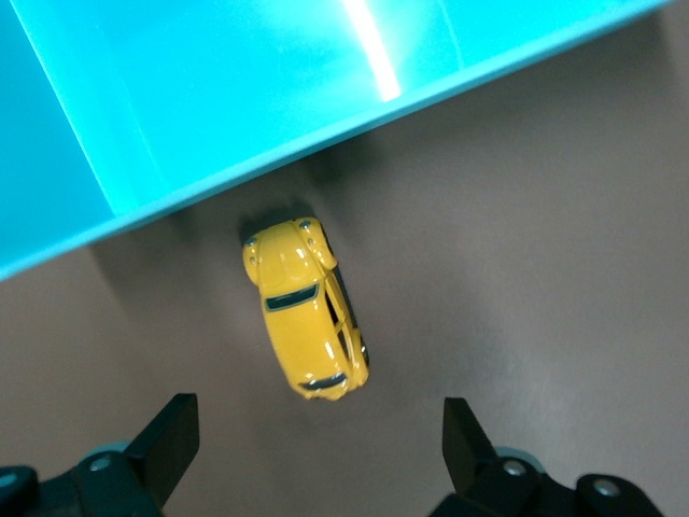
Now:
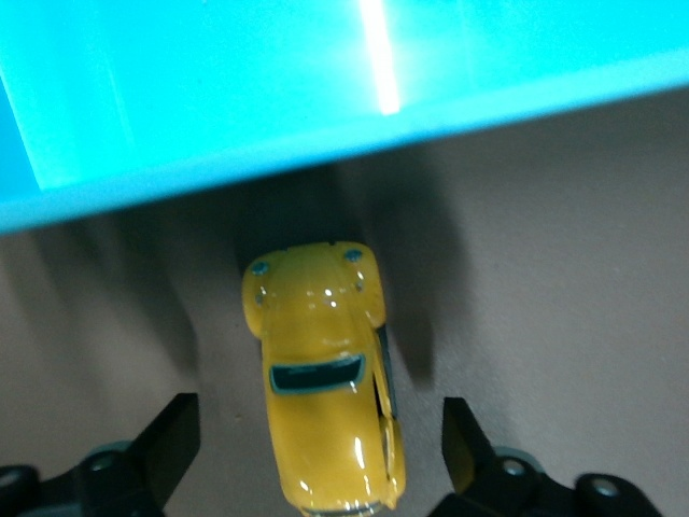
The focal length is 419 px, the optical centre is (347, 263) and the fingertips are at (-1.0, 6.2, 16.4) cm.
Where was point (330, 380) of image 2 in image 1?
[299, 299]
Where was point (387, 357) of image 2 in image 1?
[342, 287]
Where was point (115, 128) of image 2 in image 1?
[151, 167]
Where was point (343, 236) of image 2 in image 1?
[301, 214]
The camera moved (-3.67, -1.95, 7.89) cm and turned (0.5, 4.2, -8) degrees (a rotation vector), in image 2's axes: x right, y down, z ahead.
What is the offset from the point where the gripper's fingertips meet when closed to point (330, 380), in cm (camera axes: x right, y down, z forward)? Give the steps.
Same point in image 1: (299, 299)
Lens distortion: small
Without the rotation = (299, 299) rotated by (-0.5, -4.2, 8) degrees = (263, 294)
Disparity in y = 294 − 380 = -86 px
Pixels from centre = 294 − 263 = 31 px
Depth = (focal length × move down − pixels from centre × move ahead) ÷ disparity = (419 × (-1.95) − 31 × 7.89) ÷ (-86) = (-817.05 − 244.59) ÷ (-86) = -1061.64 ÷ (-86) = 12.3 cm
Right of the camera = (x − centre x) × depth ÷ focal length = (330 − 347) × 12.3 ÷ 419 = -0.5 cm
Down from the camera = (y − centre y) × depth ÷ focal length = (380 − 263) × 12.3 ÷ 419 = 3.4 cm
From the fingertips = (right, down, depth) − fingertips = (-0.5, 3.4, 12.3) − (-1.0, 6.2, 16.4) = (0.5, -2.8, -4.1) cm
Between the fingers? no
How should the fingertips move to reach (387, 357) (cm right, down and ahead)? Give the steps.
Same point in image 1: (342, 287)
Lens distortion: small
Without the rotation = (342, 287) rotated by (-0.5, -4.2, 8) degrees = (308, 288)
Disparity in x = 308 − 387 = -79 px
Pixels from centre = 308 − 347 = -39 px
Depth = (focal length × move right − pixels from centre × move ahead) ÷ disparity = (419 × (-3.67) − (-39) × 7.89) ÷ (-79) = (-1537.73 − (-307.71)) ÷ (-79) = -1230.02 ÷ (-79) = 15.6 cm
Right of the camera = (x − centre x) × depth ÷ focal length = (387 − 347) × 15.6 ÷ 419 = 1.5 cm
Down from the camera = (y − centre y) × depth ÷ focal length = (357 − 263) × 15.6 ÷ 419 = 3.5 cm
From the fingertips = (right, down, depth) − fingertips = (1.5, 3.5, 15.6) − (-1.0, 6.2, 16.4) = (2.5, -2.7, -0.8) cm
Between the fingers? no
